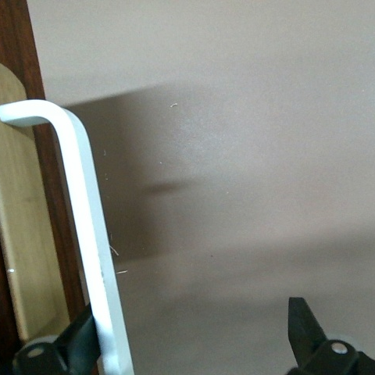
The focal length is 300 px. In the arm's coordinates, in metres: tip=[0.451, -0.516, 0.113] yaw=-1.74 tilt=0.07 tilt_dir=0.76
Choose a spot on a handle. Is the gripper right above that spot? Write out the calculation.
Handle: pixel (84, 212)
Spot straight below the gripper: (215, 250)
Offset right in the image ≈ -0.043 m
Offset up in the image ≈ 0.056 m
Image right, in the arm's axes = (cos(yaw), sin(yaw)) = (cos(-1.74), sin(-1.74)) = (-0.168, -0.986)
Image up, in the arm's axes = (-sin(yaw), cos(yaw)) = (0.986, -0.168)
Move = offset right × image right + offset up × image up = -0.043 × (-0.168, -0.986) + 0.056 × (0.986, -0.168) = (0.062, 0.033) m
Target = tip + move = (0.451, -0.516) + (0.062, 0.033) = (0.513, -0.483) m
Length of the move = √(0.062² + 0.033²) = 0.070 m
Lined up (within 0.02 m)? 0.070 ≥ 0.02, so no
